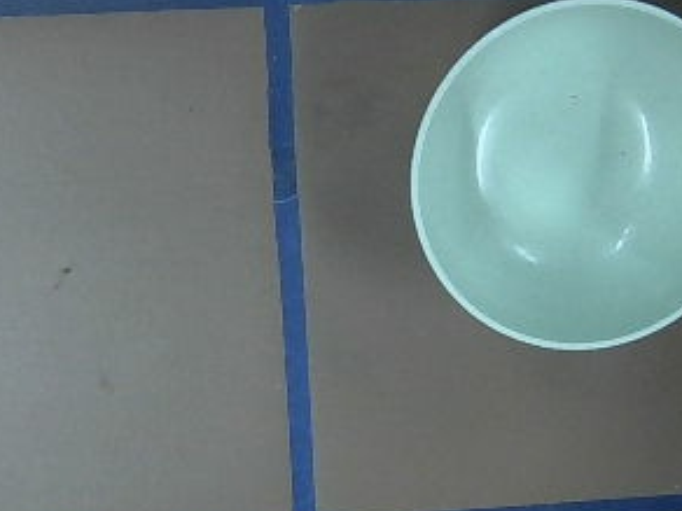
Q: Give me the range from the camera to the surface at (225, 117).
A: 45.0 centimeters.
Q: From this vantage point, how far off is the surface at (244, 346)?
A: 47.4 centimeters.
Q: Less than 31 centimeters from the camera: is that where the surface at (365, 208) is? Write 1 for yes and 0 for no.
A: 0
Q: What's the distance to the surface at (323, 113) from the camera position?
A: 45.2 centimeters.
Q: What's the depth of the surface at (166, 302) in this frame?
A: 46.8 centimeters.
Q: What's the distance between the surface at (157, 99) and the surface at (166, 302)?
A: 8.6 centimeters.
